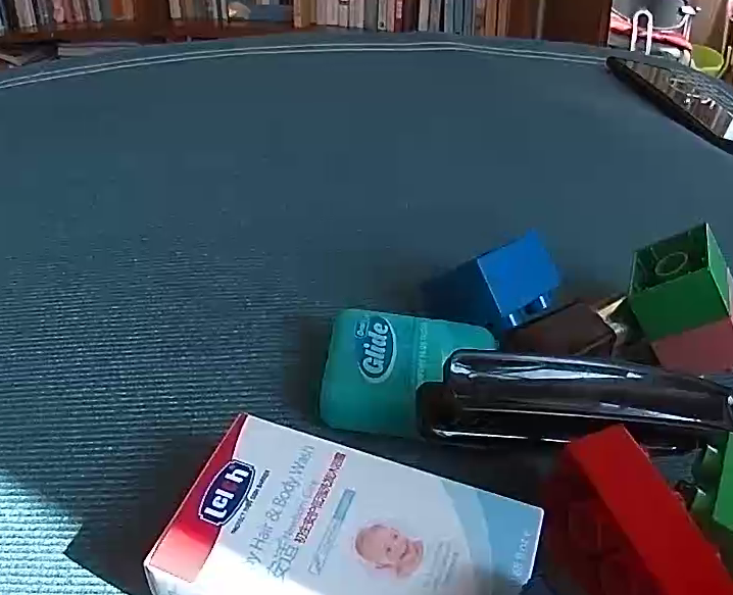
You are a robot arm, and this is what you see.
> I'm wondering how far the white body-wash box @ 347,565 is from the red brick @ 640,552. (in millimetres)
approx. 62 mm
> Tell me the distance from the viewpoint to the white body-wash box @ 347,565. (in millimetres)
approx. 113 mm
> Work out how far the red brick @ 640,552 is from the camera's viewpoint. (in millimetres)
approx. 115 mm
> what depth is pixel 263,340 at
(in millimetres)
approx. 195 mm
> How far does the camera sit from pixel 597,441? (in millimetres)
approx. 137 mm
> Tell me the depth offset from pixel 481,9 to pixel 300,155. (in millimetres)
approx. -759 mm
